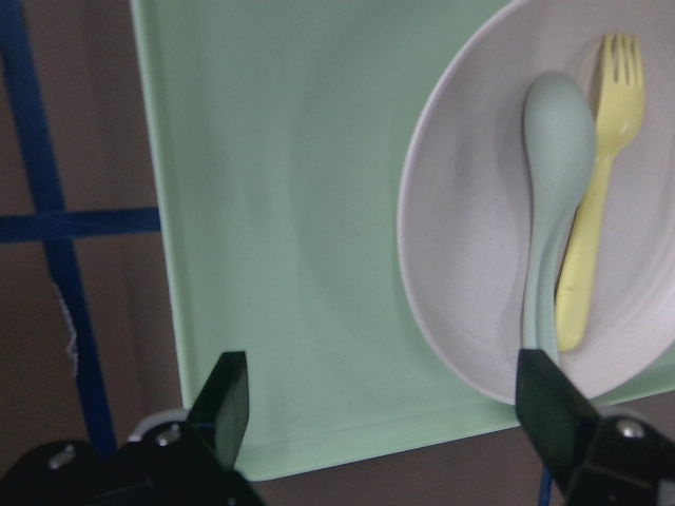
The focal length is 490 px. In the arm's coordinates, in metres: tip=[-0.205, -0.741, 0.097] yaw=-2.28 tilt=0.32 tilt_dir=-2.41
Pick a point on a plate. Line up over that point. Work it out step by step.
Plate: pixel (465, 199)
Spot straight below the gripper: (323, 296)
Offset right in the image ≈ 0.069 m
Offset up in the image ≈ 0.042 m
Image right, in the arm's axes = (cos(yaw), sin(yaw)) = (cos(-2.28), sin(-2.28)) = (-0.651, -0.759)
Image up, in the arm's axes = (-sin(yaw), cos(yaw)) = (0.759, -0.651)
Move = offset right × image right + offset up × image up = 0.069 × (-0.651, -0.759) + 0.042 × (0.759, -0.651) = (-0.013, -0.080) m
Goal = tip + move = (-0.205, -0.741) + (-0.013, -0.080) = (-0.218, -0.821) m
Distance to move = √((-0.013)² + (-0.080)²) = 0.081 m
Already lined up (within 0.02 m)? 0.081 ≥ 0.02, so no
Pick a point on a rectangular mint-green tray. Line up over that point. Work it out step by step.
Rectangular mint-green tray: pixel (285, 104)
Spot straight below the gripper: (323, 296)
Offset right in the image ≈ -0.015 m
Offset up in the image ≈ 0.086 m
Image right, in the arm's axes = (cos(yaw), sin(yaw)) = (cos(-2.28), sin(-2.28)) = (-0.651, -0.759)
Image up, in the arm's axes = (-sin(yaw), cos(yaw)) = (0.759, -0.651)
Move = offset right × image right + offset up × image up = -0.015 × (-0.651, -0.759) + 0.086 × (0.759, -0.651) = (0.075, -0.045) m
Goal = tip + move = (-0.205, -0.741) + (0.075, -0.045) = (-0.130, -0.786) m
Distance to move = √(0.075² + (-0.045)²) = 0.087 m
Already lined up (within 0.02 m)? 0.087 ≥ 0.02, so no
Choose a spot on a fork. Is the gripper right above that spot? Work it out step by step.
Fork: pixel (622, 78)
Spot straight below the gripper: (323, 296)
Offset right in the image ≈ 0.144 m
Offset up in the image ≈ 0.097 m
Image right, in the arm's axes = (cos(yaw), sin(yaw)) = (cos(-2.28), sin(-2.28)) = (-0.651, -0.759)
Image up, in the arm's axes = (-sin(yaw), cos(yaw)) = (0.759, -0.651)
Move = offset right × image right + offset up × image up = 0.144 × (-0.651, -0.759) + 0.097 × (0.759, -0.651) = (-0.020, -0.172) m
Goal = tip + move = (-0.205, -0.741) + (-0.020, -0.172) = (-0.225, -0.913) m
Distance to move = √((-0.020)² + (-0.172)²) = 0.173 m
Lined up (within 0.02 m)? 0.173 ≥ 0.02, so no
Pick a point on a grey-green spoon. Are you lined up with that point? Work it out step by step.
Grey-green spoon: pixel (559, 125)
Spot straight below the gripper: (323, 296)
Offset right in the image ≈ 0.109 m
Offset up in the image ≈ 0.076 m
Image right, in the arm's axes = (cos(yaw), sin(yaw)) = (cos(-2.28), sin(-2.28)) = (-0.651, -0.759)
Image up, in the arm's axes = (-sin(yaw), cos(yaw)) = (0.759, -0.651)
Move = offset right × image right + offset up × image up = 0.109 × (-0.651, -0.759) + 0.076 × (0.759, -0.651) = (-0.013, -0.132) m
Goal = tip + move = (-0.205, -0.741) + (-0.013, -0.132) = (-0.218, -0.873) m
Distance to move = √((-0.013)² + (-0.132)²) = 0.133 m
Lined up (within 0.02 m)? 0.133 ≥ 0.02, so no
